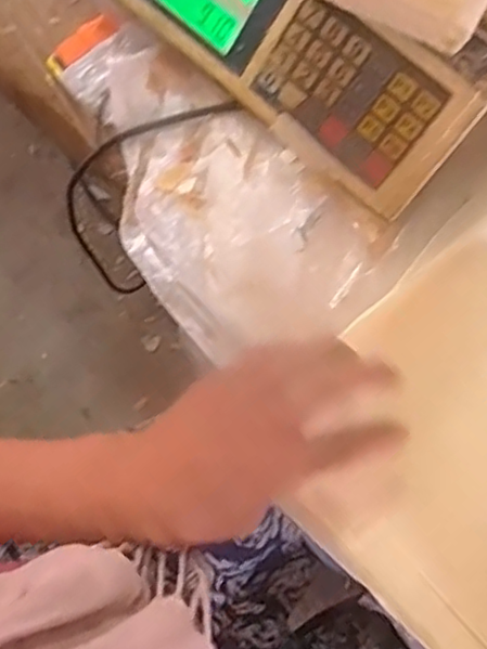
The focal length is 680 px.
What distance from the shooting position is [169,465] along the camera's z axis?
34.0 cm

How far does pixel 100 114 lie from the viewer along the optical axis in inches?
18.90

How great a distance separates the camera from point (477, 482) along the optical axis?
1.308 feet

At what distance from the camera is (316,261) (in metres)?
0.423

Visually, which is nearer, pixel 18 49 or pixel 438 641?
pixel 438 641

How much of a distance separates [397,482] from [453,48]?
24.7 centimetres

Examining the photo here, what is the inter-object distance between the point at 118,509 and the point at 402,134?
0.264 metres

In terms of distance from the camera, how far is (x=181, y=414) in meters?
0.352

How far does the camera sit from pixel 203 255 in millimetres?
447

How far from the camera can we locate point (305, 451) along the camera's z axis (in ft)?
1.136

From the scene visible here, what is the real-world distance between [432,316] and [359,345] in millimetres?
48

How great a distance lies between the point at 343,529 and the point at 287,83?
27.3 centimetres

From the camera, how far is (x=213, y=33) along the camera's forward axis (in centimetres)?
42.9

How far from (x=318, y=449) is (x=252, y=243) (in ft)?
0.490

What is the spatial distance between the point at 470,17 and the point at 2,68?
36.1 centimetres

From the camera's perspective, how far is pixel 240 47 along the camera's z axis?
423mm

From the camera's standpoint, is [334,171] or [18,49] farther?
[18,49]

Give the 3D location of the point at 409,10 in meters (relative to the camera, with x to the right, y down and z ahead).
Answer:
(0.082, -0.155, 0.319)

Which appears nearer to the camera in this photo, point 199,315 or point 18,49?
point 199,315

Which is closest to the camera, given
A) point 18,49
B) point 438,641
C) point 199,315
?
point 438,641

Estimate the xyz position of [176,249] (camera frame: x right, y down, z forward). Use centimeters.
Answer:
(-4.3, -5.0, 44.7)

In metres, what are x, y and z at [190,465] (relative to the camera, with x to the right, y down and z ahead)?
(-0.025, 0.067, 0.338)

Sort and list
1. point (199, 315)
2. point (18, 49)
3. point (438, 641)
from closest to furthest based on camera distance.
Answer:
point (438, 641), point (199, 315), point (18, 49)
